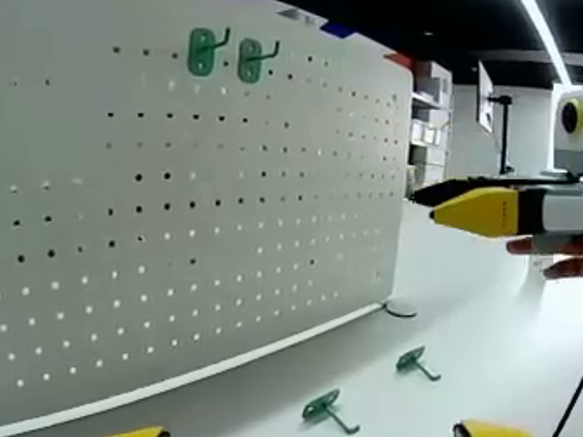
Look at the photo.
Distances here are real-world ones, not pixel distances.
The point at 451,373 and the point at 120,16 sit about 0.482 metres from each other.
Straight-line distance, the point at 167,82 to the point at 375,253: 0.367 metres.
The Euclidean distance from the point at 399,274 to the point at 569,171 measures 0.540 metres.
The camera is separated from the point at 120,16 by 0.239 metres.
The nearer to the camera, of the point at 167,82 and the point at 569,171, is the point at 569,171.
